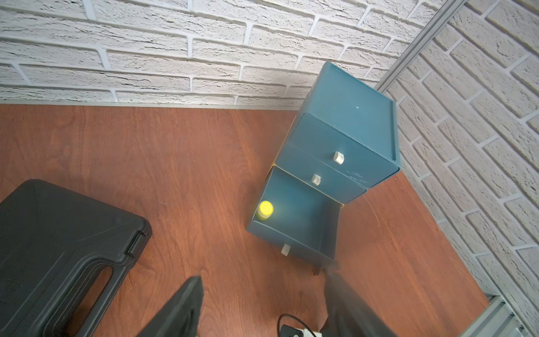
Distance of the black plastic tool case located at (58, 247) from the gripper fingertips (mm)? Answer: 333 millimeters
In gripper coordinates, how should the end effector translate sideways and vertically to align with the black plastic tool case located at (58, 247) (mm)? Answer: left 286 millimeters, down 115 millimeters
